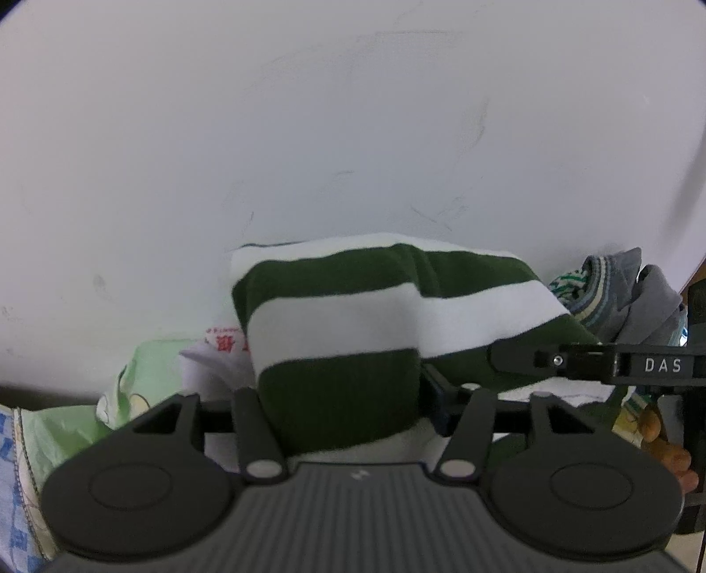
Along the optical axis, the point at (584, 312) is offset behind the point at (489, 152) by 10.7 cm.
Between the point at (472, 472) and the point at (596, 282), the one closer to the camera is the point at (472, 472).
The z-distance from the camera to the point at (124, 180) is 17.3 cm.
Of the pair the point at (283, 16) and the point at (420, 555), the one farther out is the point at (283, 16).
A string stretched from the point at (596, 282) to the point at (420, 555) would measure 48.8 cm.
